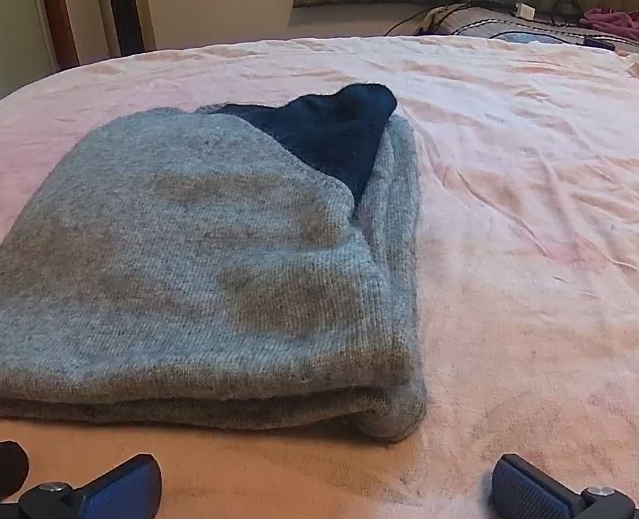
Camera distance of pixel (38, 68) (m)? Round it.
1.35 meters
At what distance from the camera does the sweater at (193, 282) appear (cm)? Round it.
19 centimeters
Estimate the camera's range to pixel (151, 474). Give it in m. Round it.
0.13 meters
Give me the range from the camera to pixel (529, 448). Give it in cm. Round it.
14 centimeters
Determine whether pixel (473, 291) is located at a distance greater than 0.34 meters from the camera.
no
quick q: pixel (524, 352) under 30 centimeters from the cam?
yes
